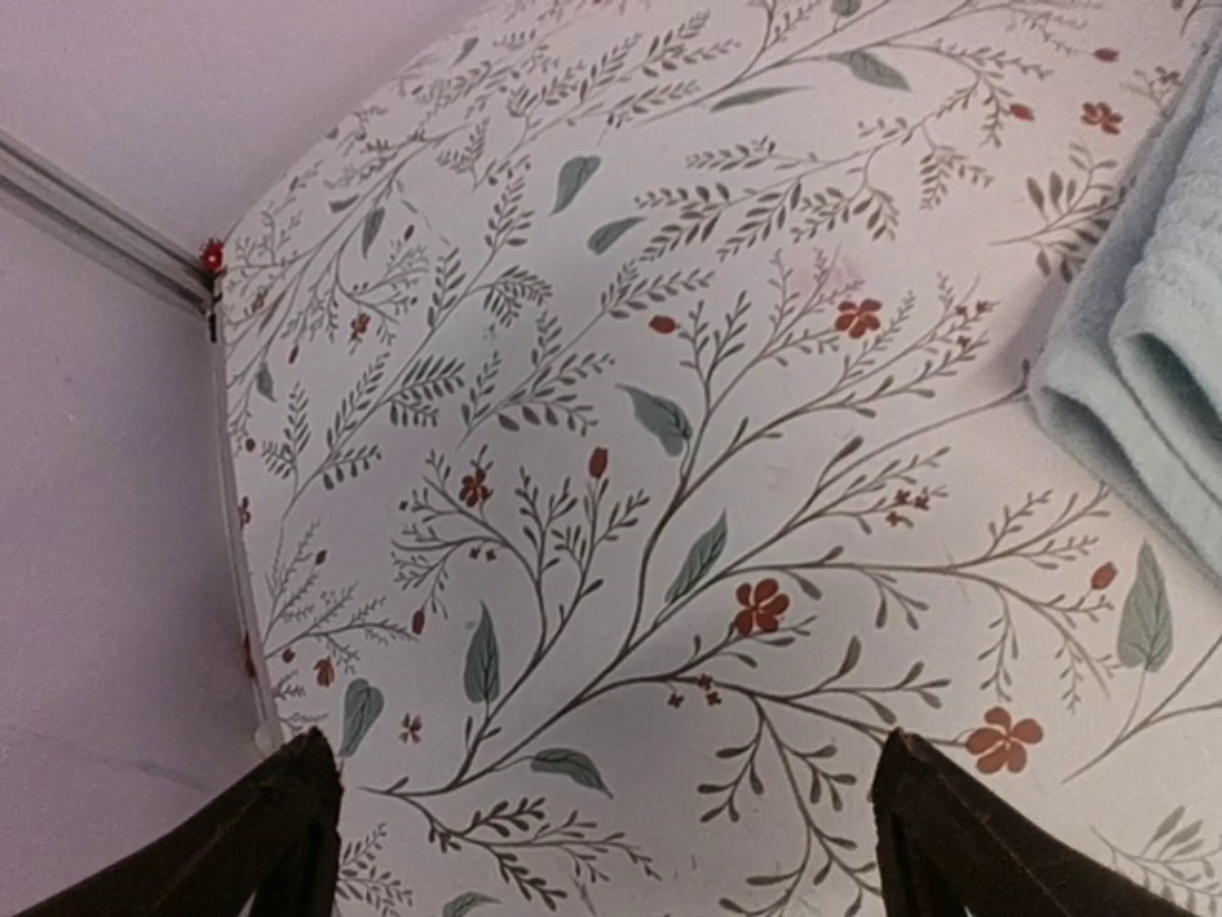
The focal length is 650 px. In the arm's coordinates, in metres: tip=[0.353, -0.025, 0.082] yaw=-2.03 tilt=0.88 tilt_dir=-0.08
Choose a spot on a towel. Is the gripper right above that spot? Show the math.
Towel: pixel (1127, 377)
Where the gripper would land: (728, 737)
Error right in the image: about 0.112 m
Error up in the image: about 0.073 m
Image right, in the arm's axes = (cos(yaw), sin(yaw)) = (cos(-2.03), sin(-2.03)) = (-0.443, -0.896)
Image up, in the arm's axes = (-sin(yaw), cos(yaw)) = (0.896, -0.443)
Move = error right * image right + error up * image up = 0.112 * (-0.443, -0.896) + 0.073 * (0.896, -0.443) = (0.016, -0.133) m
Goal = tip + move = (0.353, -0.025) + (0.016, -0.133) = (0.369, -0.158) m
Distance to move = sqrt(0.016^2 + (-0.133)^2) = 0.134 m
Lined up (within 0.02 m)? 0.134 >= 0.02, so no
